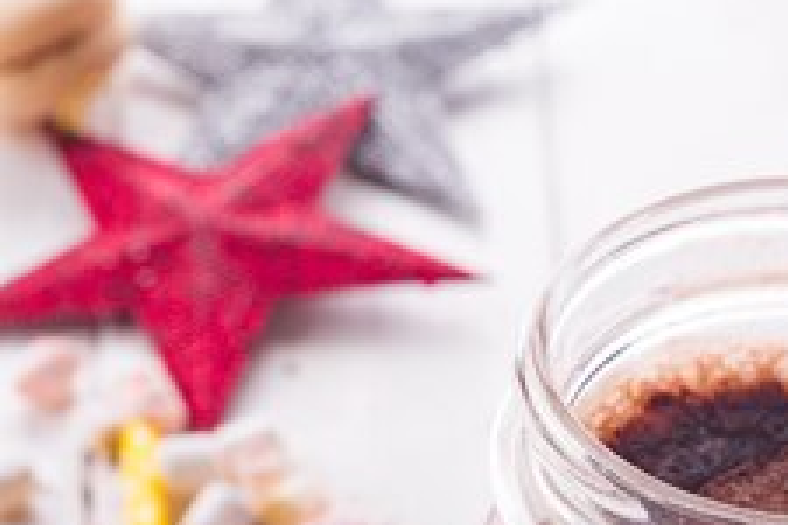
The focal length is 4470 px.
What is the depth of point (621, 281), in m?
0.584
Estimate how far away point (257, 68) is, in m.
0.805
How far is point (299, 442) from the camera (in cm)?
74.4
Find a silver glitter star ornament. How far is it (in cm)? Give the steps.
Position in the image: (337, 64)
Edges: (138, 33), (534, 26)
Apparent size = sqrt((534 - 138)**2 + (33 - 26)**2) = 396 px
Physical size ~ 7.2 cm
Distance = focal length * physical size / apparent size = 4470 * 7.2 / 396 = 81.3 cm
